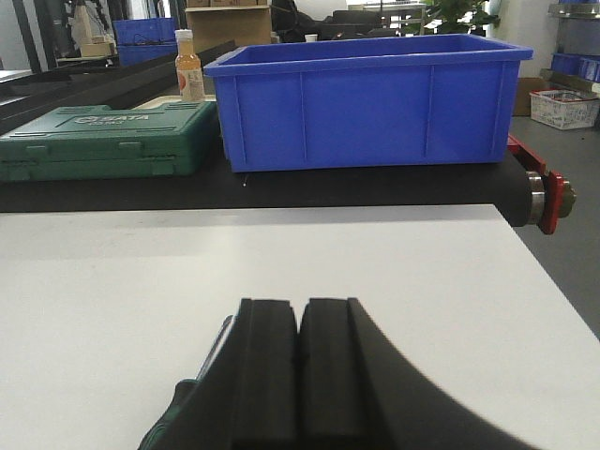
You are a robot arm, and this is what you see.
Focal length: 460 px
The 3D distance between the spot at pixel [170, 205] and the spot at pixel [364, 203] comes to 31.0 centimetres.
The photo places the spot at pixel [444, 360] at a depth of 41.4 centimetres.
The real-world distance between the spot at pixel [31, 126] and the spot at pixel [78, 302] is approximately 48.2 centimetres.
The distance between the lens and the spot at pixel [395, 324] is 46.0 centimetres.
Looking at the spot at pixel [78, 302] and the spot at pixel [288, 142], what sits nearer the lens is the spot at pixel [78, 302].
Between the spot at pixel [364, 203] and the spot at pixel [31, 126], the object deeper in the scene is the spot at pixel [31, 126].
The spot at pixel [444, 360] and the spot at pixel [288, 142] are 43.4 centimetres apart.
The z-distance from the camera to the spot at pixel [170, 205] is 75.5 centimetres.
